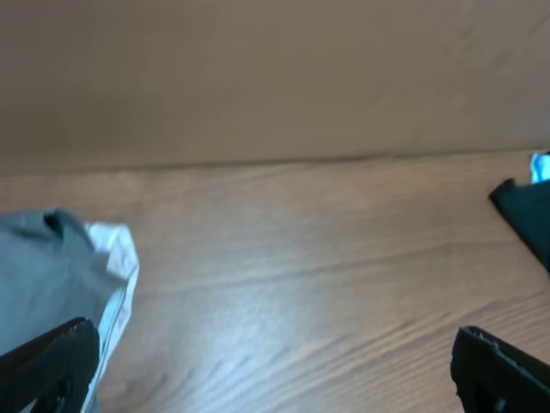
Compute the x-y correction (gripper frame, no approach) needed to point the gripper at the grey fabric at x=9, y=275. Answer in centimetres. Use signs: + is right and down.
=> (-23.2, 12.2)
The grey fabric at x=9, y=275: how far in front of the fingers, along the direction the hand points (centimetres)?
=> 19.0
